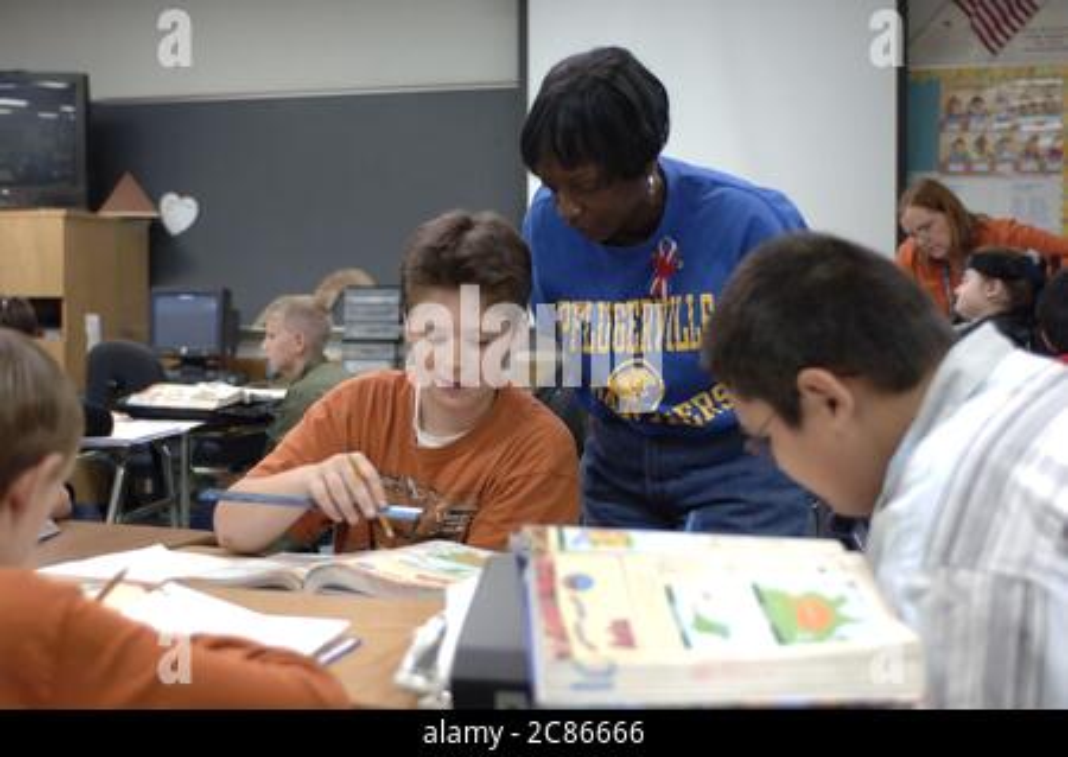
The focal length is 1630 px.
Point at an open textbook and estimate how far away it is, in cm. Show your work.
Position in the image: (297, 570)
Edges: (41, 570), (478, 570)
Span in the image = 478 - 41 = 437 px
True span ≈ 54.2 cm
Depth = focal length * true span / span in the image = 1630 * 54.2 / 437 = 202.2 cm
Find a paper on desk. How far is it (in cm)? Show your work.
Position in the image: (226, 620)
Edges: (107, 601), (345, 632)
Span in the image = sqrt((345 - 107)^2 + (632 - 601)^2) = 240 px
True span ≈ 26.4 cm
Depth = focal length * true span / span in the image = 1630 * 26.4 / 240 = 179.3 cm
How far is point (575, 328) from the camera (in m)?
2.263
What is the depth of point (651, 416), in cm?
219.3
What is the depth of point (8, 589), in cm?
149.7
